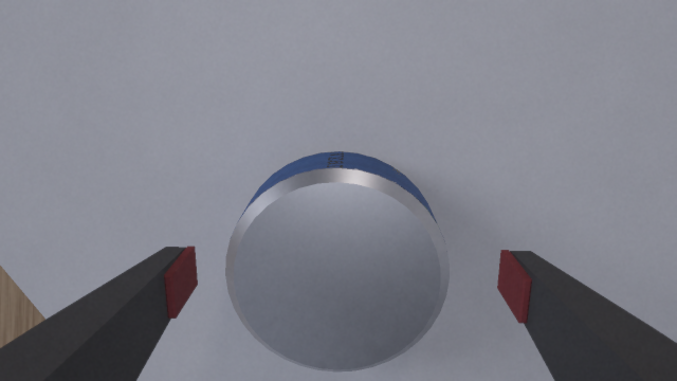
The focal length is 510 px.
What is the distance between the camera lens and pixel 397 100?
0.203 m

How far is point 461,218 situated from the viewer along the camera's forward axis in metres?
0.217

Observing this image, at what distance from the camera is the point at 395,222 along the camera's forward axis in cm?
18.1

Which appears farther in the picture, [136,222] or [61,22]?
[136,222]

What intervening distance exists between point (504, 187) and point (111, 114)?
0.541ft

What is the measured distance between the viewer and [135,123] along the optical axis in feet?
0.682

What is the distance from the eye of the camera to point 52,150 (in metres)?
0.212

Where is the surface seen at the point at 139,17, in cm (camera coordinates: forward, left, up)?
(19.6, 7.7, 6.7)

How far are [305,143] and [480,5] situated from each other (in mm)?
86

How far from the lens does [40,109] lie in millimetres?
207

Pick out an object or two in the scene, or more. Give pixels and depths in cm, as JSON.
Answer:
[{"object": "can", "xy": [337, 262], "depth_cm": 18.6}]

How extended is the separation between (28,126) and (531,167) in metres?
0.209

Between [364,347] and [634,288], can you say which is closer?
[364,347]

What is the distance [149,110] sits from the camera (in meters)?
0.206

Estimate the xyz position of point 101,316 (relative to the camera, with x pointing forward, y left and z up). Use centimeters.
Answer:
(9.7, 4.6, -2.4)

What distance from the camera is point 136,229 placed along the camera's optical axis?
222 mm

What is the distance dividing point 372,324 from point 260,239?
5.4cm

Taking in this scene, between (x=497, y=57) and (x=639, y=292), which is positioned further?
(x=639, y=292)
